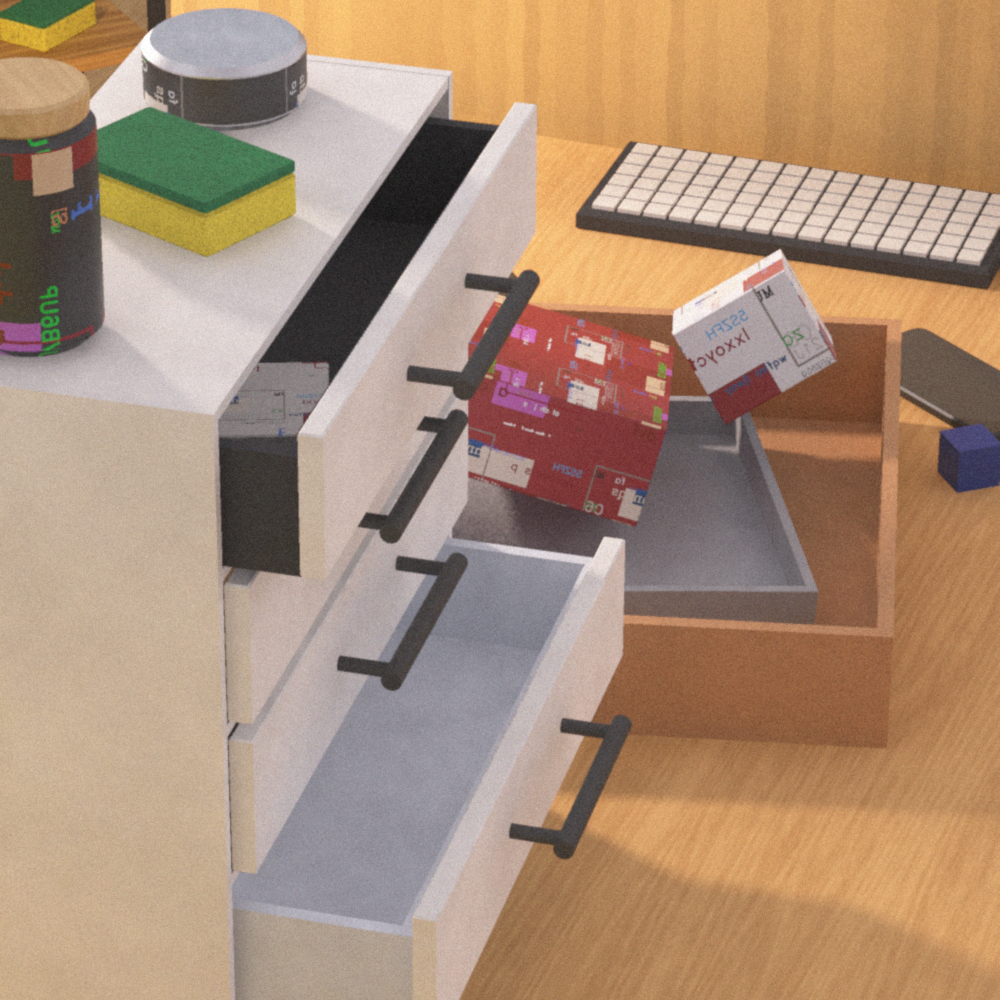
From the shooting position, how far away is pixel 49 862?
2.10m

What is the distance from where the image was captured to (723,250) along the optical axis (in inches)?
121.36

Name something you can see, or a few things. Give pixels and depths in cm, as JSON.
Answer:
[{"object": "block", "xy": [969, 458], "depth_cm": 276.8}, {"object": "phone", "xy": [949, 381], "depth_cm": 289.3}]

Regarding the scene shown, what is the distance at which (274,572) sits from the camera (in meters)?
2.00

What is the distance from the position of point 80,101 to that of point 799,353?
80.6cm

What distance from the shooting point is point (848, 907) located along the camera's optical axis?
237.4 centimetres

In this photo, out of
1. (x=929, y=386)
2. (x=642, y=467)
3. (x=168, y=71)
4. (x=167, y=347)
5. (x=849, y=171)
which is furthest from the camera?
(x=849, y=171)

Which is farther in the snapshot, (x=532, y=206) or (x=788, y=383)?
(x=788, y=383)

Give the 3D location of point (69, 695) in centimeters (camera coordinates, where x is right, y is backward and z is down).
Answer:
(-20.3, -205.3, 9.2)

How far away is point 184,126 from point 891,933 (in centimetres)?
59.0

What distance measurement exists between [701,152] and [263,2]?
0.38 metres

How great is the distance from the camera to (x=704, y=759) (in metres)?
2.50

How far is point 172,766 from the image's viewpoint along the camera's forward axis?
205.7 cm

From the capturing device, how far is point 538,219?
123.03 inches

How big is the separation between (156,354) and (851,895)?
58.7cm

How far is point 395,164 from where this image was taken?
230.4cm

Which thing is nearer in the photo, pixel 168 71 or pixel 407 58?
pixel 168 71

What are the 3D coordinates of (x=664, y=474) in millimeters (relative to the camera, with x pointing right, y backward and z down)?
(104, -2760, -16)
